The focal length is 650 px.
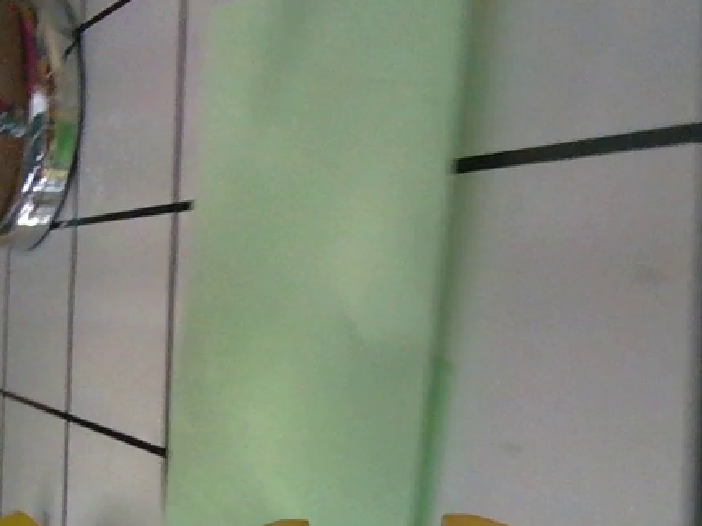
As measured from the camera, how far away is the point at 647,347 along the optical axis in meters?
0.13

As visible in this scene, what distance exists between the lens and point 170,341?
0.26 metres

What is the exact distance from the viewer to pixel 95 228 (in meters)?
0.32

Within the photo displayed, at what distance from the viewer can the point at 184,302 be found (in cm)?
25.5

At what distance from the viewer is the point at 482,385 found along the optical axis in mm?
156

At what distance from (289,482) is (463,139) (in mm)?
119

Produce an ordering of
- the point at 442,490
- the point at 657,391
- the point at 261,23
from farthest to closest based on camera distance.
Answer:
1. the point at 261,23
2. the point at 442,490
3. the point at 657,391

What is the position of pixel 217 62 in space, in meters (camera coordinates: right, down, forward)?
(-0.050, -0.075, 0.250)

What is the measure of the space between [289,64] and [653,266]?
13.8 centimetres

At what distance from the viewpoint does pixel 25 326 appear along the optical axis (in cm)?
37.7

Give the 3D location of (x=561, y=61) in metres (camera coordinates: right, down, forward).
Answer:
(0.048, -0.046, 0.150)

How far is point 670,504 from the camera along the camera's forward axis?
0.12 meters

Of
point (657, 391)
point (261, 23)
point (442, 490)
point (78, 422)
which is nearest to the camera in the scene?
point (657, 391)

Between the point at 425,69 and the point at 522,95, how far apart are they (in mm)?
32

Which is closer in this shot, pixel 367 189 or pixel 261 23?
pixel 367 189

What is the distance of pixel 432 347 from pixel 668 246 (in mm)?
63

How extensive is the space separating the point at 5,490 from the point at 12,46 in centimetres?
26.0

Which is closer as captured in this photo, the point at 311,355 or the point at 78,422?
the point at 311,355

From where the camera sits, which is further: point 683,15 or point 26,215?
point 26,215

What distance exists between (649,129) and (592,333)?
44 millimetres

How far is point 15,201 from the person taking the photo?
13.46 inches

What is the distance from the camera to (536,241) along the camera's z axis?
0.490 feet

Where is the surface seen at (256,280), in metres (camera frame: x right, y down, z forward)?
(-0.033, 0.006, 0.223)
